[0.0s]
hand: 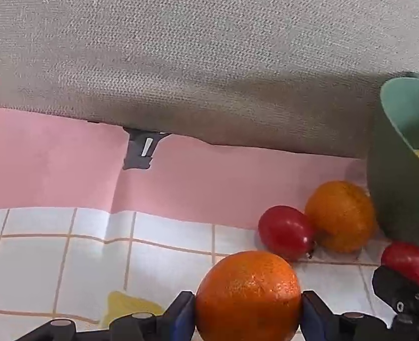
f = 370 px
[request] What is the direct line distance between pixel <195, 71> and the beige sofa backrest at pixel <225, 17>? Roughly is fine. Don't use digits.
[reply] Five centimetres
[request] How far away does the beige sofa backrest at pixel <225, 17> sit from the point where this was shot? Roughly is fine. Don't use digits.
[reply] Twenty-eight centimetres
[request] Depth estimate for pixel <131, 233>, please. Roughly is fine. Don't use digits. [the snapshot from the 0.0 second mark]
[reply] Twenty-one centimetres
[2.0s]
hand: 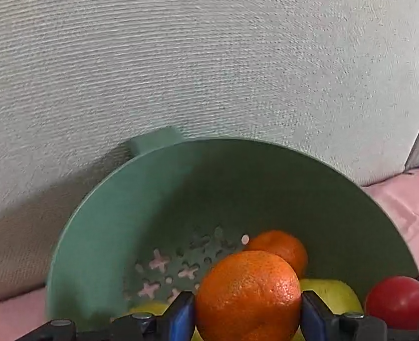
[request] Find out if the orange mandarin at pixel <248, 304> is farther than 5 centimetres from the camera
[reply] Yes
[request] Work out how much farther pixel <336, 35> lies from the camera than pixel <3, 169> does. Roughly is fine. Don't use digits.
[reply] Six centimetres
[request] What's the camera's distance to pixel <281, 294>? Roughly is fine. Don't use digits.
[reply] Twelve centimetres
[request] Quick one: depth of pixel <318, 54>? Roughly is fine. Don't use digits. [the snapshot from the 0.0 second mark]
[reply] Twenty-nine centimetres
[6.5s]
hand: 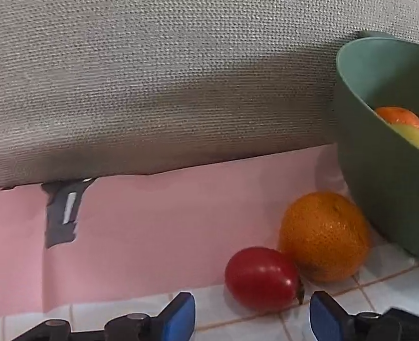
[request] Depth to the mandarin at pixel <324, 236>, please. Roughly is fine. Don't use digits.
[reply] Sixteen centimetres
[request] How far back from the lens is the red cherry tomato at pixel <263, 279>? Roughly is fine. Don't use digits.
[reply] Sixteen centimetres
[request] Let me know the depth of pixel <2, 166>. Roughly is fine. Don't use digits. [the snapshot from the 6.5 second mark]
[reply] Twenty-four centimetres
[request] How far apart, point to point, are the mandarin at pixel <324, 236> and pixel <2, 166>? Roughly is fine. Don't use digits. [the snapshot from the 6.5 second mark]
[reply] Twenty-two centimetres
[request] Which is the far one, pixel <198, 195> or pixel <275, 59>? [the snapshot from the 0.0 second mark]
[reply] Pixel <275, 59>
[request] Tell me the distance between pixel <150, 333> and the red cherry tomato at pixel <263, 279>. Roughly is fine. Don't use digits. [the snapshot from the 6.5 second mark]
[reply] Seven centimetres
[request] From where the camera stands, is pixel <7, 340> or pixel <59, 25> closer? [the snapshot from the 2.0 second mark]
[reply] Pixel <59, 25>
